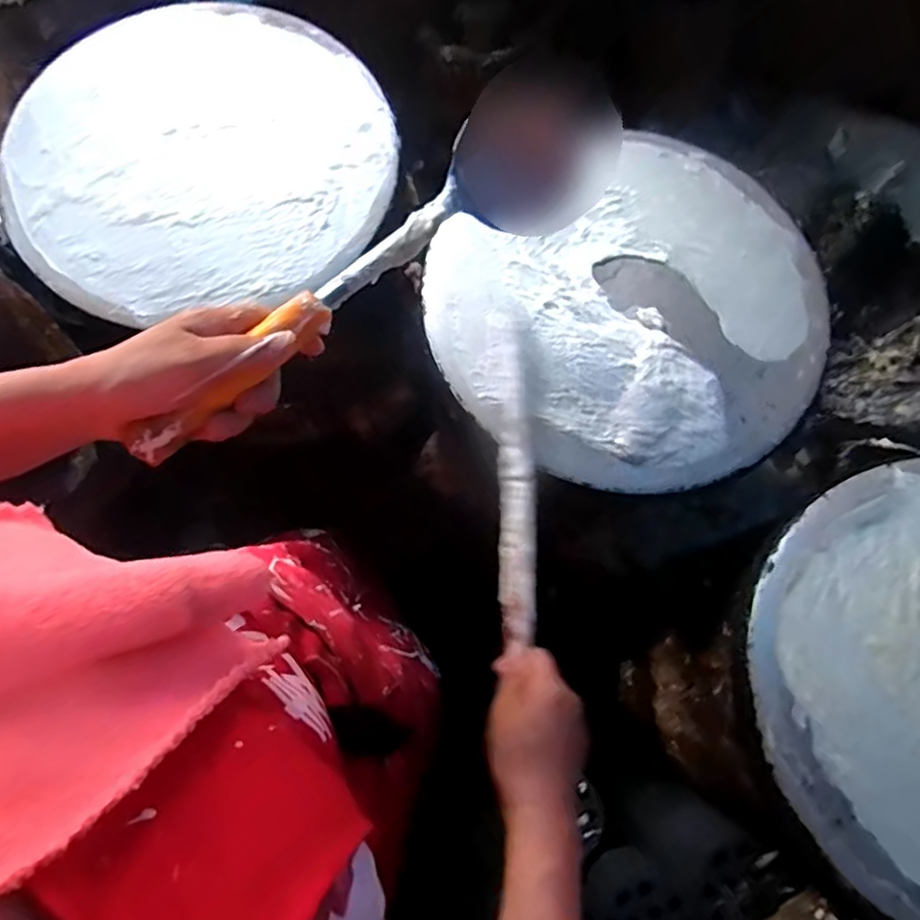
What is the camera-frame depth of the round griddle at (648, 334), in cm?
57.2
